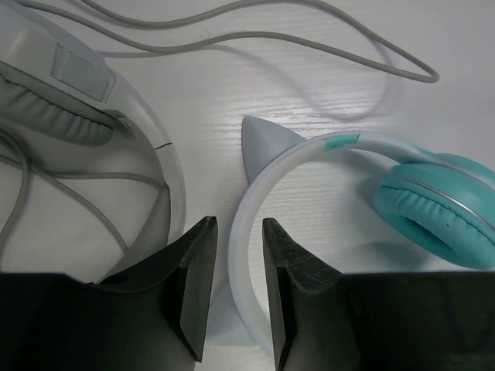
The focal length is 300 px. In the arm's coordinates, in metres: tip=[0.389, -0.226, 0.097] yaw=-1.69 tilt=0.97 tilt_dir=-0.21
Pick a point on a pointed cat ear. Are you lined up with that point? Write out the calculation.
Pointed cat ear: at (267, 139)
Going straight down, the gripper lands at: (227, 219)
Error right in the picture ≈ 0.030 m
Error up in the picture ≈ 0.060 m
Picture right, in the arm's axes = (cos(yaw), sin(yaw)) = (cos(-1.69), sin(-1.69)) = (-0.119, -0.993)
Picture up, in the arm's axes = (-sin(yaw), cos(yaw)) = (0.993, -0.119)
Move = error right × picture right + error up × picture up = 0.030 × (-0.119, -0.993) + 0.060 × (0.993, -0.119) = (0.056, -0.037) m
Target = tip + move = (0.389, -0.226) + (0.056, -0.037) = (0.445, -0.263) m
Length of the move = √(0.056² + (-0.037)²) = 0.067 m
Lined up (within 0.02 m)? 0.067 ≥ 0.02, so no
